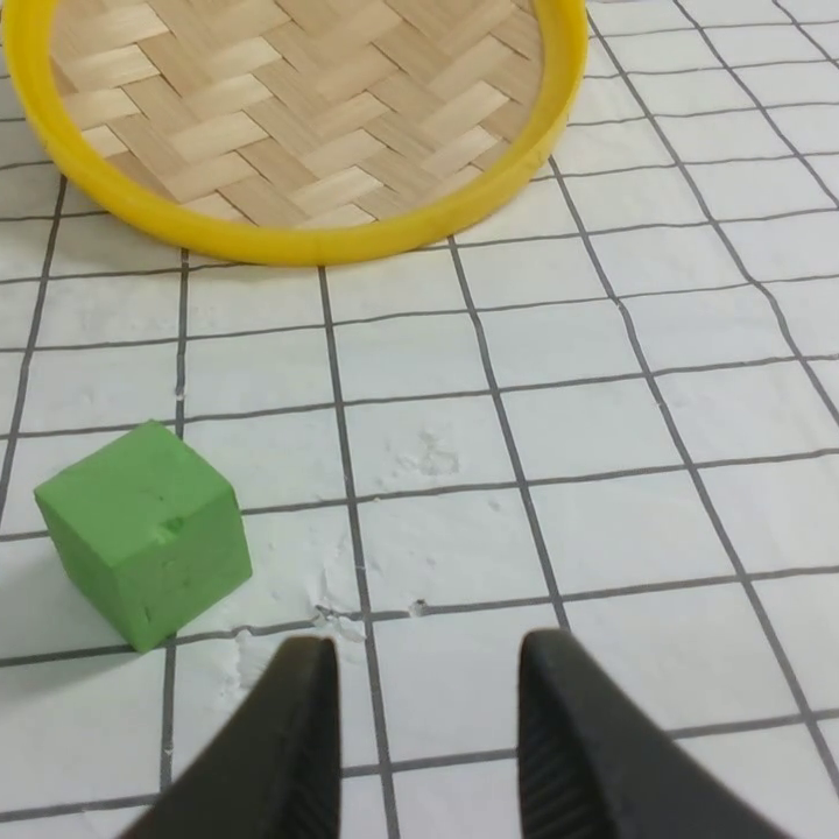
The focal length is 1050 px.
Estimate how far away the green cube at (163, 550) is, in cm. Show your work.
Real span ≈ 4.6 cm
Edge pixels: (95, 452), (204, 609)
Span in the image = √((204 − 95)² + (609 − 452)²) = 191 px
Depth = focal length × real span / span in the image = 1050 × 4.6 / 191 = 25.3 cm
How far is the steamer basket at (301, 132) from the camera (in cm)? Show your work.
Real span ≈ 19.1 cm
Edge pixels: (37, 132), (559, 132)
Span in the image = 559 − 37 = 522 px
Depth = focal length × real span / span in the image = 1050 × 19.1 / 522 = 38.4 cm
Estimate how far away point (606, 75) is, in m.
0.470
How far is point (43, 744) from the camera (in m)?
0.239
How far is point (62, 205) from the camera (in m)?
0.405
